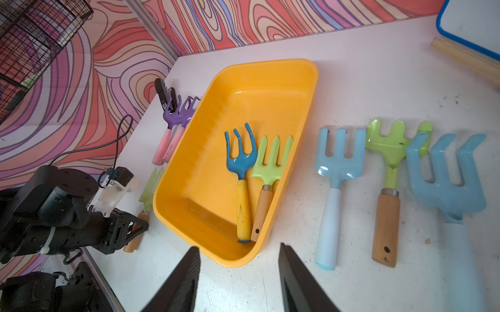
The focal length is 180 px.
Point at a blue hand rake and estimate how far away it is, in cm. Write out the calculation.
Location: (336, 167)
Edge pixels: (330, 270), (342, 128)
Size in pixels = √((342 − 330)² + (270 − 128)²) = 143 px
Real size ≈ 19.1 cm
Depth = focal length × real size ÷ size in pixels = 180 × 19.1 ÷ 143 = 24.0 cm
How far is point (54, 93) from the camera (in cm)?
53.5
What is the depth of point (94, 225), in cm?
31.8
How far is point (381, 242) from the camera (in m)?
0.211
